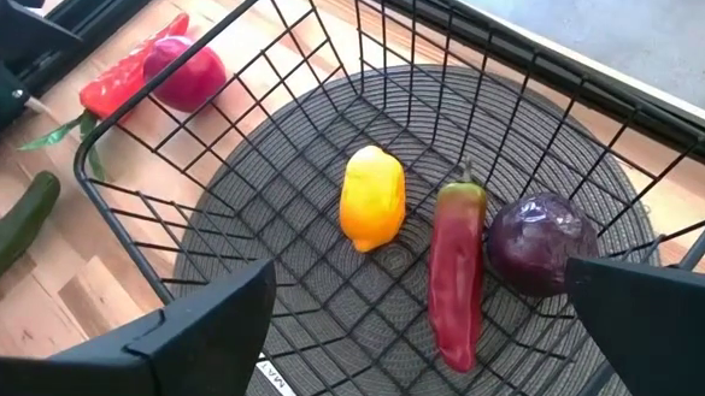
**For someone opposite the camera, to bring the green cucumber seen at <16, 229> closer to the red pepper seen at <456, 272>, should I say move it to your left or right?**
left

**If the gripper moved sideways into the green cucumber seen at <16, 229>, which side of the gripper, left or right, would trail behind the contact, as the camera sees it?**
right

